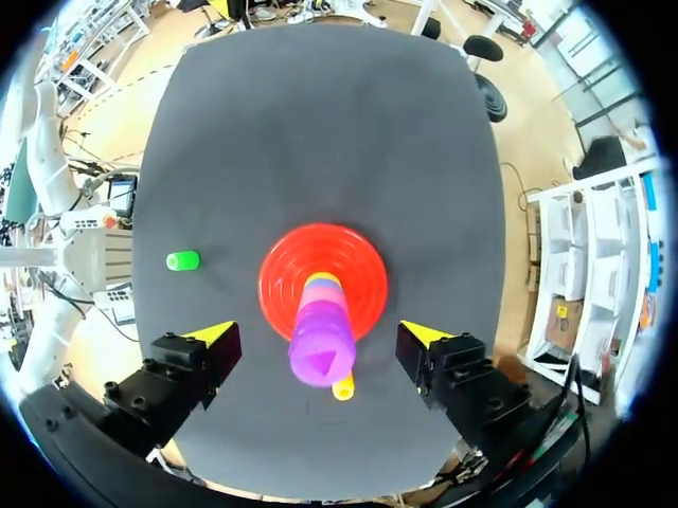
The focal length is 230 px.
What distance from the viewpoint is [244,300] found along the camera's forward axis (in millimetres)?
301

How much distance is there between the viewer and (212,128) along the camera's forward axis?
30.5 centimetres

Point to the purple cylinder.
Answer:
(320, 343)

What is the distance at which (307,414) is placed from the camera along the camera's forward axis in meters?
0.30

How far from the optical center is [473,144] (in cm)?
29.9

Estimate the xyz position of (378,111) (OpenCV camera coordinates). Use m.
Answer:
(0.083, -0.216, 0.302)

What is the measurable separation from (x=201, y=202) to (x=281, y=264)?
16.4 cm

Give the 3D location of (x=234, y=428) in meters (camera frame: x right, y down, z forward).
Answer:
(-0.175, 0.345, 0.295)

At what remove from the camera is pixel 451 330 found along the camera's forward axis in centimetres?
29.7

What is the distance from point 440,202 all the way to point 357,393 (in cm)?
32.1

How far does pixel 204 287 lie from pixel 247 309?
76 mm

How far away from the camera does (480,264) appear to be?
0.975 ft

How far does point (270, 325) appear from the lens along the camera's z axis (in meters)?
0.30

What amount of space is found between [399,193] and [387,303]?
157mm

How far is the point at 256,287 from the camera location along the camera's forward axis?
30.1cm
